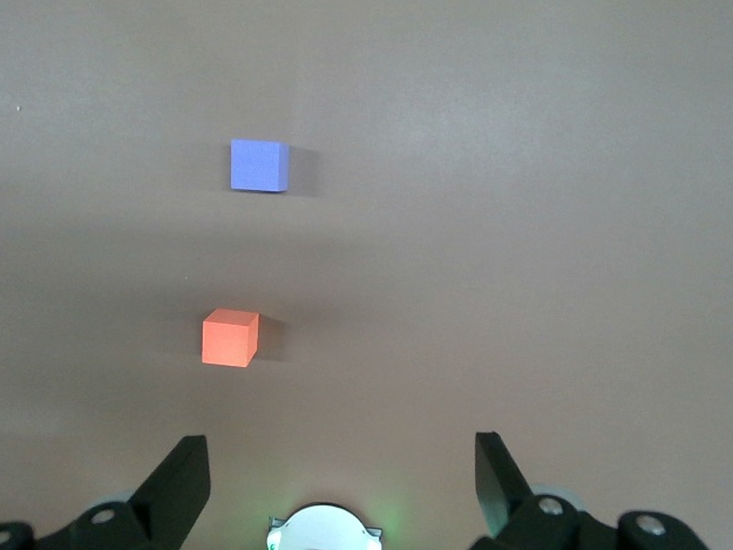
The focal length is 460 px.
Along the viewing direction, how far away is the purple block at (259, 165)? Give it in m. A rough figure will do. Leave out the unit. 0.56
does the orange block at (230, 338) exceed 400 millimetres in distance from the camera yes
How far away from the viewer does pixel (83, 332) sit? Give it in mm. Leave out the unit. 689
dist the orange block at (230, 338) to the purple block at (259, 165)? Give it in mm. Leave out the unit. 233
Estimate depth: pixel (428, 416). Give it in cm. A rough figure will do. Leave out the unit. 70
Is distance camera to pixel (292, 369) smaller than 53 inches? yes
